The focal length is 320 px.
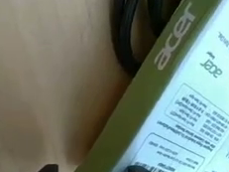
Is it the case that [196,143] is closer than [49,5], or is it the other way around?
[49,5]

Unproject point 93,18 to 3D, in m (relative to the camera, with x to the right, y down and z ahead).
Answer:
(-0.007, -0.022, 0.108)

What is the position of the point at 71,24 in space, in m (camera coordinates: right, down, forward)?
(-0.014, -0.019, 0.103)

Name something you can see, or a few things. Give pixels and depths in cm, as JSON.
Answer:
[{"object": "box", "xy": [210, 81], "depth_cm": 11.2}]

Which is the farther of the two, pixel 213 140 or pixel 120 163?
pixel 213 140

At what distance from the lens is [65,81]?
106 mm

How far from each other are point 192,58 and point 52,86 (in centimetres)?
4.4

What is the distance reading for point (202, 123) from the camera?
118 millimetres

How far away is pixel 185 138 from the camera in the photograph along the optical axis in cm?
11.5

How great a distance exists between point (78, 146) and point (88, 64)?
0.03 meters

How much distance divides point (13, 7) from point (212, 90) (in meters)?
0.07

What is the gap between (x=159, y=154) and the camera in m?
0.11

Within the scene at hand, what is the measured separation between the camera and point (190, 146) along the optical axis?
119 millimetres

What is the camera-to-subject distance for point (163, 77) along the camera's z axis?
0.10 m

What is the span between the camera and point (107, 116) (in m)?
0.12

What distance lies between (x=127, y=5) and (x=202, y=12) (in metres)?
0.02

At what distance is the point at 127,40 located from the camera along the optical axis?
114 millimetres
